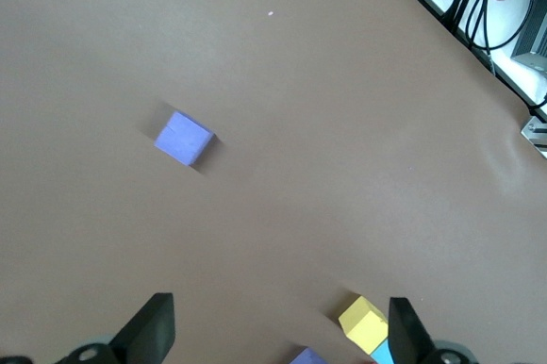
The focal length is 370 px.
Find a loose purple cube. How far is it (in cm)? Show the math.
Pixel: (184, 138)
Edges: (164, 126), (203, 152)
Size in pixels = √((203 − 164)² + (152 − 126)²) = 47 px
Actual size ≈ 6.8 cm
Depth = focal length × actual size ÷ size in pixels = 370 × 6.8 ÷ 47 = 53.5 cm
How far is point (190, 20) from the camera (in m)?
0.58
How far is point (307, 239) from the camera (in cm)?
65.5
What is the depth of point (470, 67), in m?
0.65
